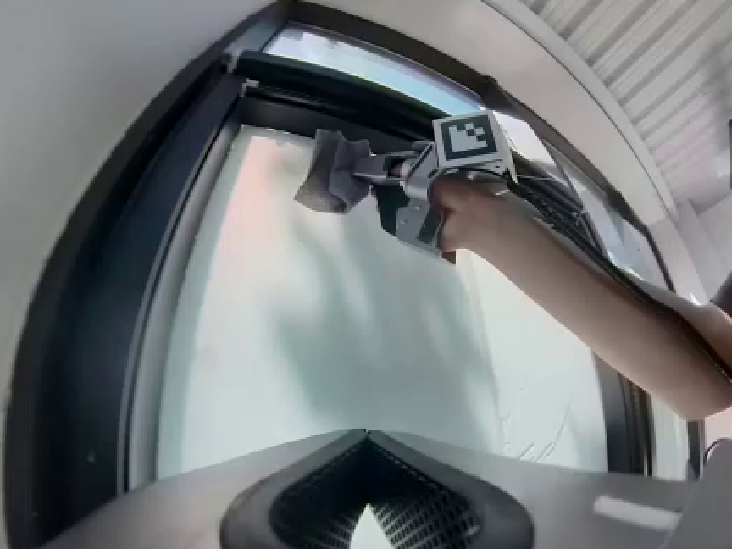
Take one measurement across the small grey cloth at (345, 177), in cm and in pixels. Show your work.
Physical span ≈ 7.9 cm
Edge pixels: (310, 165), (368, 185)
Span in pixels = √((368 − 310)² + (185 − 165)²) = 61 px
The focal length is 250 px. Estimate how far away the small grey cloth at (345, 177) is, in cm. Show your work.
Depth = focal length × physical span ÷ span in pixels = 250 × 7.9 ÷ 61 = 32.4 cm
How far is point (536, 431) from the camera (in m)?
0.349
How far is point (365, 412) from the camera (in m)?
0.267
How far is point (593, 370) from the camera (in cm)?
49.0
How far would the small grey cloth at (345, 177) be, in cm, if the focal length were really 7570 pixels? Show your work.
Depth = focal length × physical span ÷ span in pixels = 7570 × 7.9 ÷ 61 = 980.4 cm
